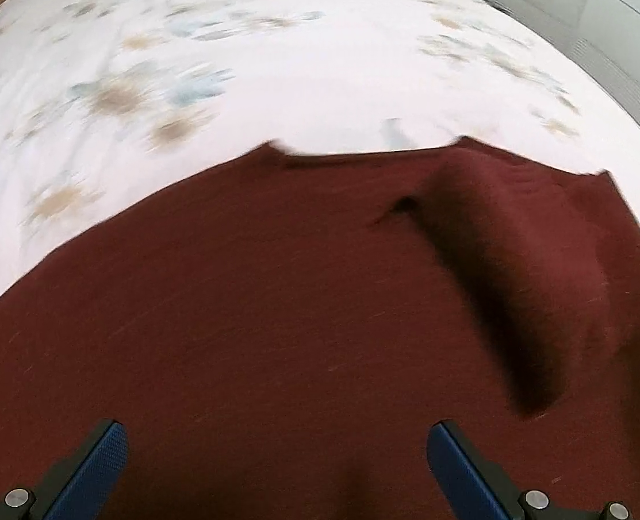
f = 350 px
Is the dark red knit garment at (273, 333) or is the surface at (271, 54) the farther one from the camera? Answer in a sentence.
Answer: The surface at (271, 54) is more distant.
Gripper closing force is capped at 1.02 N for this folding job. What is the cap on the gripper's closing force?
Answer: 1.02 N
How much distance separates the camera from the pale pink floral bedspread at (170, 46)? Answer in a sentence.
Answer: Its depth is about 38.1 centimetres.
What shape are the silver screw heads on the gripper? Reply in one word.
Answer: Round
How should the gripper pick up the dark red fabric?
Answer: Pinch a raised fold and lift gently.
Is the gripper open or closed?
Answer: The gripper is open, with a wide gap between its two fingers.
